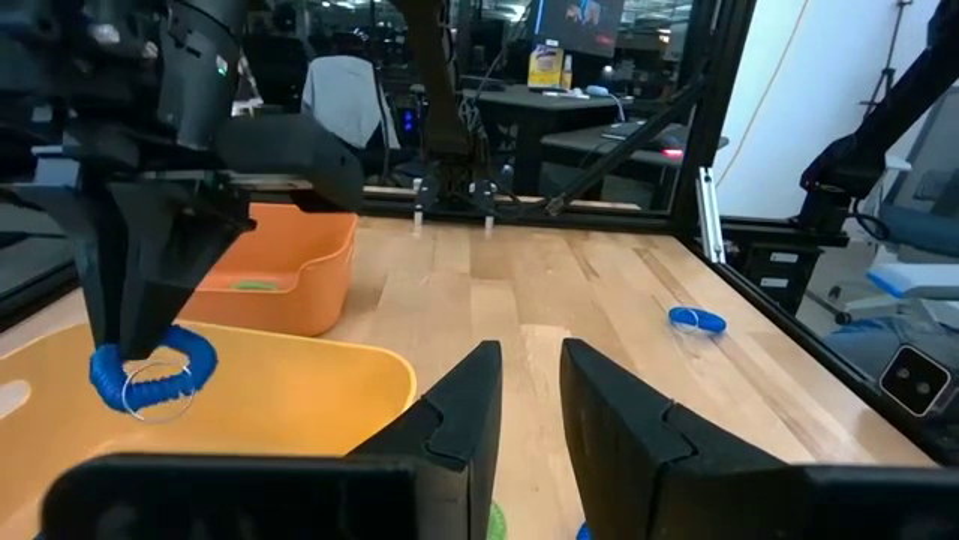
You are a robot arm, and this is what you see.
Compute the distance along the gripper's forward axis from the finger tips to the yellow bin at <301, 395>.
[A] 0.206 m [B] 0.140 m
[B]
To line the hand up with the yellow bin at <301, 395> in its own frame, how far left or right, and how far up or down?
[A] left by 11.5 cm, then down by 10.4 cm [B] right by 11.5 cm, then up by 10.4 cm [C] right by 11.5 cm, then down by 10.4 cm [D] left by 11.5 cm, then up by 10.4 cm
[A]
